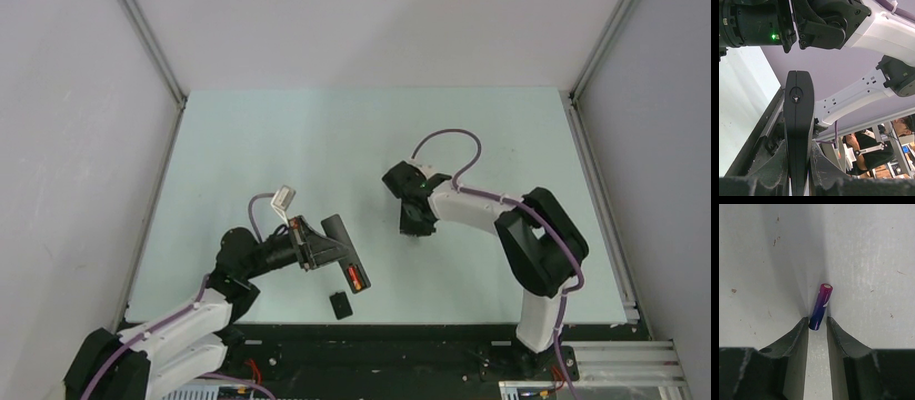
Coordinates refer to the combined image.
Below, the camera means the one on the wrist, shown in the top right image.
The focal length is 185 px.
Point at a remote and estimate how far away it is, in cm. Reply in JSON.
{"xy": [798, 106], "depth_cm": 8.7}
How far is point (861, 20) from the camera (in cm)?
22.3
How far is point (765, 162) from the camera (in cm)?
45.9
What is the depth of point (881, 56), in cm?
72.1
